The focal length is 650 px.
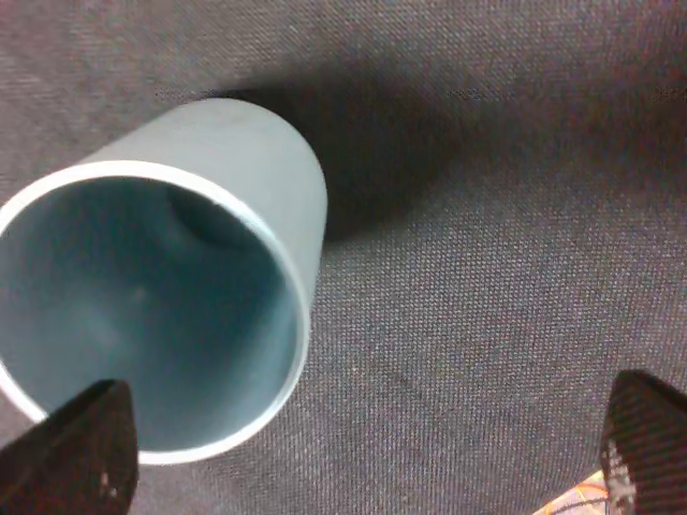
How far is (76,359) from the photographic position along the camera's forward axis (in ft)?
0.538

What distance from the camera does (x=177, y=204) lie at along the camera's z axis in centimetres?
23.4

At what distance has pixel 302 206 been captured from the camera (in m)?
0.168

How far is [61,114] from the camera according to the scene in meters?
0.229

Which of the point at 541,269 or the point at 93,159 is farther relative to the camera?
the point at 541,269

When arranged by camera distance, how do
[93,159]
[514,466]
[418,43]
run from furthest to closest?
[514,466]
[418,43]
[93,159]

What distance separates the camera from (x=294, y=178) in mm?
178

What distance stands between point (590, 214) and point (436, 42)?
8.3 centimetres

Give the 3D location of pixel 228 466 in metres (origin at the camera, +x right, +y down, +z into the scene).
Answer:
(-0.050, 0.092, 0.285)

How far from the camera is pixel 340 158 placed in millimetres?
231

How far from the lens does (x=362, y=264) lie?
0.246m

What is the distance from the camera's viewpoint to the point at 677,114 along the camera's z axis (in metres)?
0.221

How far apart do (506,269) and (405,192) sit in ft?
0.160

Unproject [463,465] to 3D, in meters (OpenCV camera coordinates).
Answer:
(0.051, 0.090, 0.280)

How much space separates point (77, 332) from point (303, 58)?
0.371ft

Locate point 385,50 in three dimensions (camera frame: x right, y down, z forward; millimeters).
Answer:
(14, -67, 217)

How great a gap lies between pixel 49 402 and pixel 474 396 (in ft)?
0.553

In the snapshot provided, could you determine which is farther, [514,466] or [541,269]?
[514,466]

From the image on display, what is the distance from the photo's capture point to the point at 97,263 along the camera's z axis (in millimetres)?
183

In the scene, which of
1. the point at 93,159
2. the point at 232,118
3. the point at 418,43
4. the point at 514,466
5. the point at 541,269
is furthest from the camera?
the point at 514,466

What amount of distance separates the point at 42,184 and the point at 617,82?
179 millimetres

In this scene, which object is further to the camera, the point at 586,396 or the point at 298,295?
the point at 586,396

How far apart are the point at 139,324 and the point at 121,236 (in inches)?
1.14
